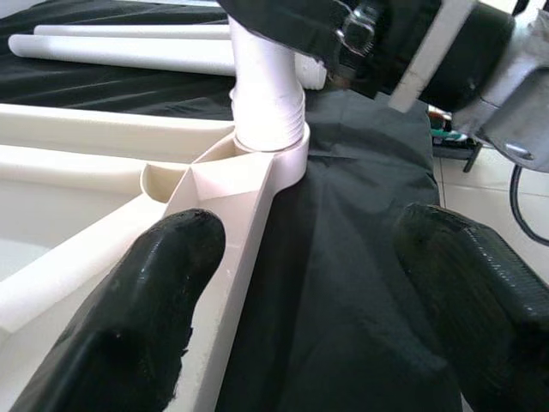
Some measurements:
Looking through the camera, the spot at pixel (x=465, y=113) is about 14.2 centimetres away.
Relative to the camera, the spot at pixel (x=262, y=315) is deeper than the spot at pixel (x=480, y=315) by 15.3 centimetres.
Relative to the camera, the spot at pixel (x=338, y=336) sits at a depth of 20.4 centimetres.
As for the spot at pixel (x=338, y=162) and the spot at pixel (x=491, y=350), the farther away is the spot at pixel (x=338, y=162).
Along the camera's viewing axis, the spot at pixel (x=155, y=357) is 6.0 centimetres out.
